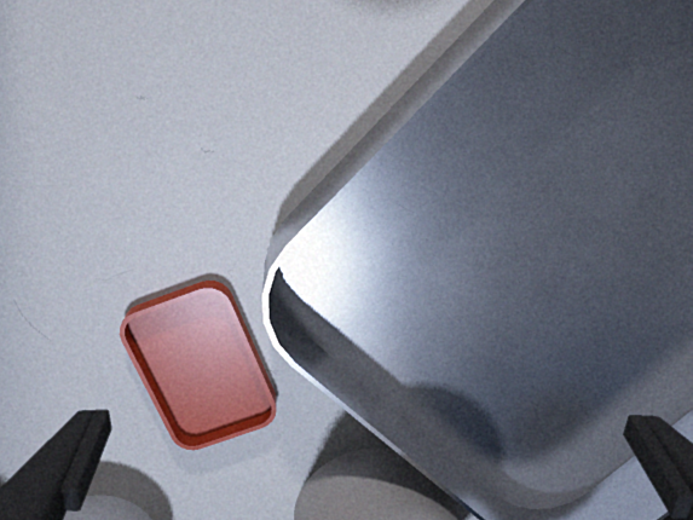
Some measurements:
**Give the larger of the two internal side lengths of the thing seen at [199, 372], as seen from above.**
~0.075 metres

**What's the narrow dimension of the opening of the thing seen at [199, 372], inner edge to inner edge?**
~0.051 metres

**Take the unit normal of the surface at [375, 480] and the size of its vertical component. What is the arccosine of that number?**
~90°

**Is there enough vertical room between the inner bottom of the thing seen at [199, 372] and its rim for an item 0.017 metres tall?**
no

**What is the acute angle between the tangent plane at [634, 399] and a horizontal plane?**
~0°

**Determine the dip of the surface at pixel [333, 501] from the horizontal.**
~90°

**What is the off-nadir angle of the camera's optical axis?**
~20°

